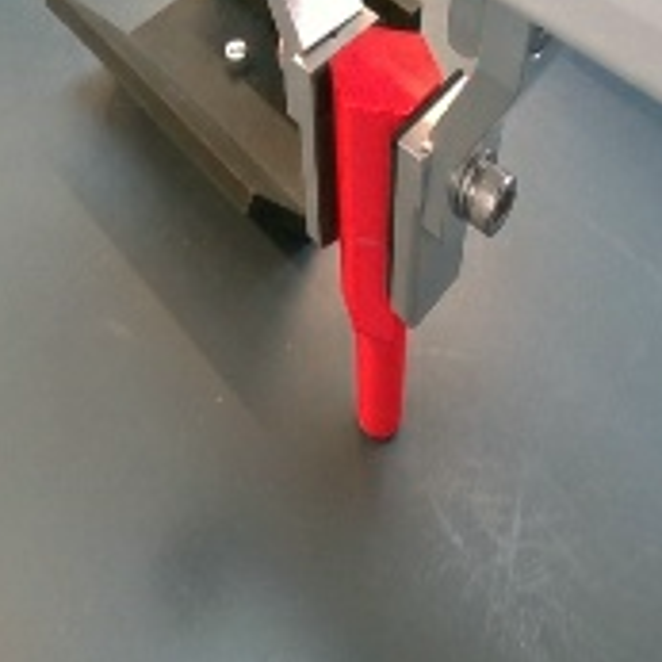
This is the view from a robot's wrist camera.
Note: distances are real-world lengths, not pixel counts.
est. distance point (342, 564) to point (193, 399) = 0.066 m
d(point (296, 158), point (480, 640)) = 0.151 m
point (342, 564) camera distance = 0.179 m
closer to viewer point (480, 640) vs point (296, 158) = point (480, 640)
point (193, 399) distance from lens = 0.203 m
camera-to-point (1, 491) distance = 0.190 m
point (208, 595) distance from lens = 0.175 m
